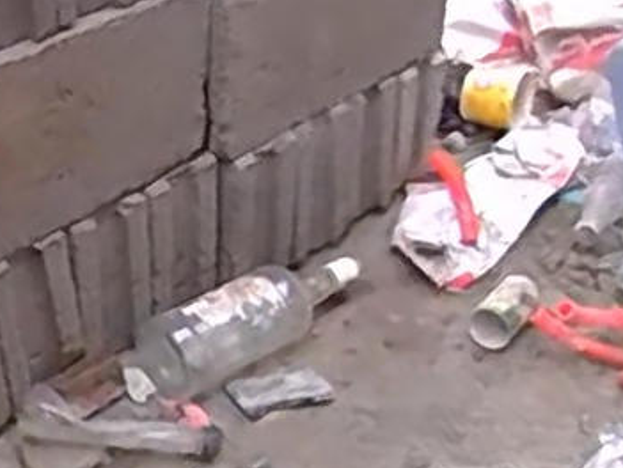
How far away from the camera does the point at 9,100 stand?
1000mm

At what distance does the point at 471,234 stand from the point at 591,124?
306 millimetres

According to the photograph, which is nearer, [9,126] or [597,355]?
[9,126]

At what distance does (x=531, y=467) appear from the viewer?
1159mm

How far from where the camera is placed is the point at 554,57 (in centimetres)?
178.7

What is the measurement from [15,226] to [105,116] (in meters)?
0.134

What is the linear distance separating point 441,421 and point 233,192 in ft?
1.090

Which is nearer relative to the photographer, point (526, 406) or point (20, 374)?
point (20, 374)

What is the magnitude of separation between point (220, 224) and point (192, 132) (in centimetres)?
12.9

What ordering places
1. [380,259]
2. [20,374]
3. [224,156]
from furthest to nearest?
1. [380,259]
2. [224,156]
3. [20,374]

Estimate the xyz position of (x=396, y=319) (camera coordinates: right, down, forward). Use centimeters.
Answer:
(9.9, 10.1, 136.1)

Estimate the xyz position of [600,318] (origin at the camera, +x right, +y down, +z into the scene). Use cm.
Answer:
(32.6, 9.6, 133.2)

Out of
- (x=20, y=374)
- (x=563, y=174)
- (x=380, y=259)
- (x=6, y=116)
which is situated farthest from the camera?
(x=563, y=174)

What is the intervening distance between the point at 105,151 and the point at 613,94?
805 millimetres

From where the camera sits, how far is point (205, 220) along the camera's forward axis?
1262 millimetres

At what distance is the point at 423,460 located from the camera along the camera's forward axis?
1.167m

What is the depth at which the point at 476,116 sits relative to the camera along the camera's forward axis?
1.701 metres

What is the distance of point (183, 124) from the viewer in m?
1.180

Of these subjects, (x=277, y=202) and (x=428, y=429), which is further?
(x=277, y=202)

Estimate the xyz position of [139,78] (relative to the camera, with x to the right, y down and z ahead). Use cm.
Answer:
(-16.2, -14.5, 110.5)

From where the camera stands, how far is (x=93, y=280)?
45.96 inches

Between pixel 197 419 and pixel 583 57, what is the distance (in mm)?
863

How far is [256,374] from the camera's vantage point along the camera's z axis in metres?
1.245
